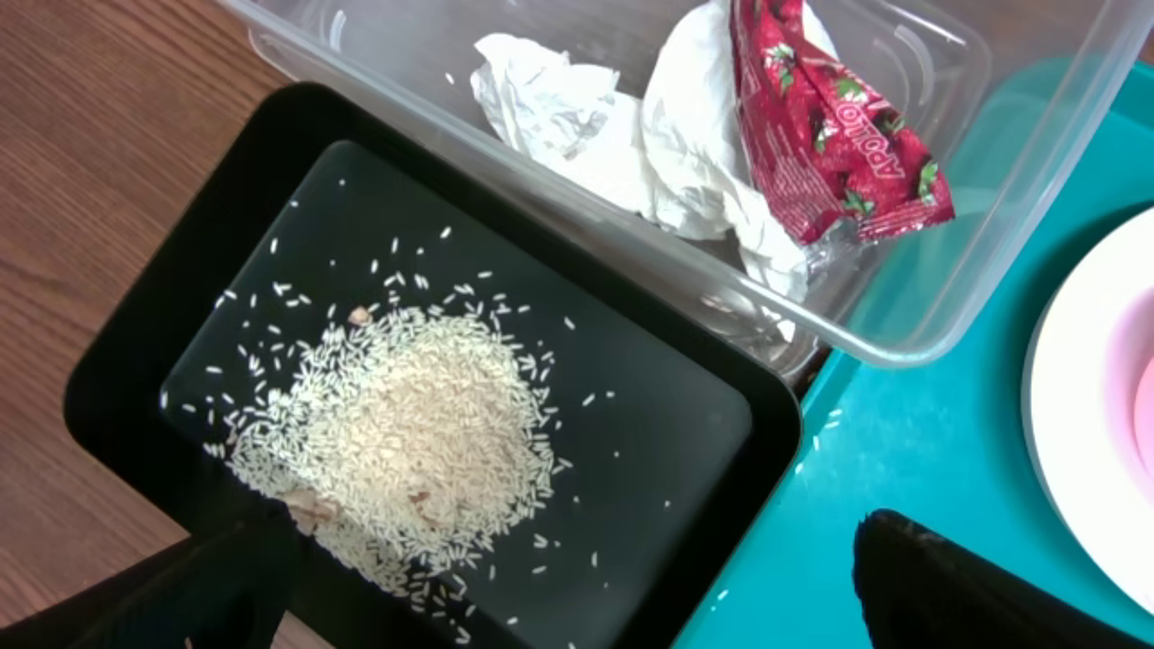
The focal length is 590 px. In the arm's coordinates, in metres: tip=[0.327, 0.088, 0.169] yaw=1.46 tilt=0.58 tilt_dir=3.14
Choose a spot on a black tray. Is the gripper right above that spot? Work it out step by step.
Black tray: pixel (307, 119)
Where the gripper would land: (603, 446)
Gap right in the picture ≈ -0.139 m
Gap up in the picture ≈ 0.150 m
Picture right, in the arm's axes = (cos(yaw), sin(yaw)) = (cos(1.46), sin(1.46)) = (0.111, 0.994)
Picture up, in the arm's axes = (-sin(yaw), cos(yaw)) = (-0.994, 0.111)
Move = gap right × picture right + gap up × picture up = -0.139 × (0.111, 0.994) + 0.150 × (-0.994, 0.111) = (-0.165, -0.122) m
New position = tip + move = (0.327, 0.088) + (-0.165, -0.122) = (0.162, -0.034) m
Distance to move = √((-0.165)² + (-0.122)²) = 0.205 m
Lined up (within 0.02 m)? 0.205 ≥ 0.02, so no
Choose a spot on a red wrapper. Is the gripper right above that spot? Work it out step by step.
Red wrapper: pixel (842, 164)
Where the gripper would land: (603, 446)
Gap right in the picture ≈ 0.088 m
Gap up in the picture ≈ 0.106 m
Picture right, in the arm's axes = (cos(yaw), sin(yaw)) = (cos(1.46), sin(1.46)) = (0.111, 0.994)
Picture up, in the arm's axes = (-sin(yaw), cos(yaw)) = (-0.994, 0.111)
Move = gap right × picture right + gap up × picture up = 0.088 × (0.111, 0.994) + 0.106 × (-0.994, 0.111) = (-0.096, 0.099) m
New position = tip + move = (0.327, 0.088) + (-0.096, 0.099) = (0.231, 0.187) m
Distance to move = √((-0.096)² + 0.099²) = 0.138 m
Lined up (within 0.02 m)? 0.138 ≥ 0.02, so no
